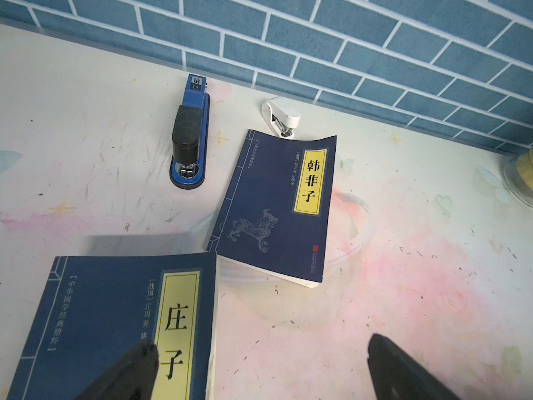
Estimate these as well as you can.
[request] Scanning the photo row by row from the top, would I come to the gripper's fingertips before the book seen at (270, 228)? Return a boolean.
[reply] false
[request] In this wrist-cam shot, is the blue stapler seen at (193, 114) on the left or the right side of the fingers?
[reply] left
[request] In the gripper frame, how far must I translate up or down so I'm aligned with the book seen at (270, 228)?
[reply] down: 4.7 centimetres
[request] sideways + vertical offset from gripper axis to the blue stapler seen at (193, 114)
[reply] left: 7.7 centimetres; up: 6.7 centimetres
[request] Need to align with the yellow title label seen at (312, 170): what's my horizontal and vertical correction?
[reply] right: 6.7 centimetres; up: 0.2 centimetres
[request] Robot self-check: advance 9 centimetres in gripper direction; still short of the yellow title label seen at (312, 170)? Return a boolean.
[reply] true
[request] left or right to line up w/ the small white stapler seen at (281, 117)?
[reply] right
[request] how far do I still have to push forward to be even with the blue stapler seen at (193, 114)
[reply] 20.4 centimetres
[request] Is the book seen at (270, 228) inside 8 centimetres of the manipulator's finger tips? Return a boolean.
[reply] false
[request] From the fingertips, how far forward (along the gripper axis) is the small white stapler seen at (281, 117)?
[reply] 27.9 centimetres
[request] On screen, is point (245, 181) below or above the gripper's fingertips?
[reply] above
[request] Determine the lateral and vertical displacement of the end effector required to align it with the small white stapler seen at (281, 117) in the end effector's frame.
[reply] right: 2.7 centimetres; up: 5.8 centimetres
